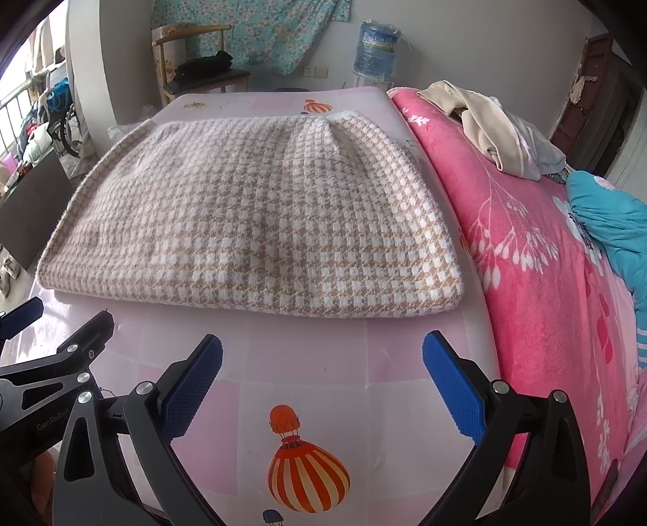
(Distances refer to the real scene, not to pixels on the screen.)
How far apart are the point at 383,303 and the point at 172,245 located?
0.590 feet

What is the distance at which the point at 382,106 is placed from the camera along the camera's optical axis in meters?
0.437

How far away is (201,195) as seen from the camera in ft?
0.643

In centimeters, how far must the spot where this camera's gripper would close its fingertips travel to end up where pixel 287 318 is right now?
7.6

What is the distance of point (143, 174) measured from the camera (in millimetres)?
212

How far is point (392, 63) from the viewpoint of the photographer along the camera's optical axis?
1132 mm

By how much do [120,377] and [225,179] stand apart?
20.6cm

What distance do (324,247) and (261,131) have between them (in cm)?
17.4

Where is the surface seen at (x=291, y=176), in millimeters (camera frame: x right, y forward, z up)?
(-29, 233, 90)

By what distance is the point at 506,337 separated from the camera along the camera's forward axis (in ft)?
0.645

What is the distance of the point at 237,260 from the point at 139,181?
165 millimetres

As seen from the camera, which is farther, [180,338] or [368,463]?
[180,338]

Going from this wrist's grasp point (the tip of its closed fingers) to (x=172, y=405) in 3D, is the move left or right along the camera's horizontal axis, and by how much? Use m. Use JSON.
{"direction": "left", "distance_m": 0.049}

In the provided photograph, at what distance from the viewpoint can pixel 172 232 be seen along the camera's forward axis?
18.3 centimetres

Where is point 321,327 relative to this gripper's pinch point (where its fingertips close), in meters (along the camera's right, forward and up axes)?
(-0.001, 0.069, -0.012)

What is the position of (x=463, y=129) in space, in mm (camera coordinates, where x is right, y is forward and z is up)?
(311, 416, 303)

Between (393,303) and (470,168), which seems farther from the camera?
(470,168)

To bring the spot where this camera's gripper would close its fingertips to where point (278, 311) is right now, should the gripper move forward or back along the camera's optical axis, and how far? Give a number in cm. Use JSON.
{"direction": "forward", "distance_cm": 5.6}

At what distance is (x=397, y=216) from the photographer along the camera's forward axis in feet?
0.772

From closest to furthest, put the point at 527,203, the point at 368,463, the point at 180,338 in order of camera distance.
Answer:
the point at 368,463, the point at 180,338, the point at 527,203

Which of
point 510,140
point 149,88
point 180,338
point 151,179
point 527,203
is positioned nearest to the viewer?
point 180,338

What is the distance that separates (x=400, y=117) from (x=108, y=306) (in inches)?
21.79

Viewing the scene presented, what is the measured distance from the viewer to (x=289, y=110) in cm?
44.3

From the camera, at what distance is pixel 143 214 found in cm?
19.2

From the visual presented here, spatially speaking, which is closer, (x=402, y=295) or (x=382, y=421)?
(x=382, y=421)

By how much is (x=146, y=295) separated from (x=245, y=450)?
146mm

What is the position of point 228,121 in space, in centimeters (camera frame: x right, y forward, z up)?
(-12.5, 27.8, 19.9)
